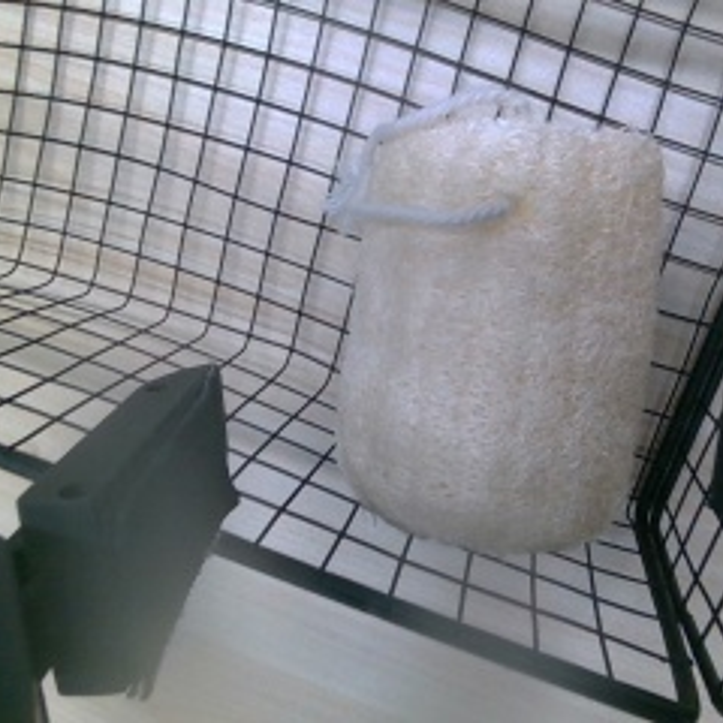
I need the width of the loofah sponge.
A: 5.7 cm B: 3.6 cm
A
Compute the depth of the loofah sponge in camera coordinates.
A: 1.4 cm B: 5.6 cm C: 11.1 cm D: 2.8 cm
C
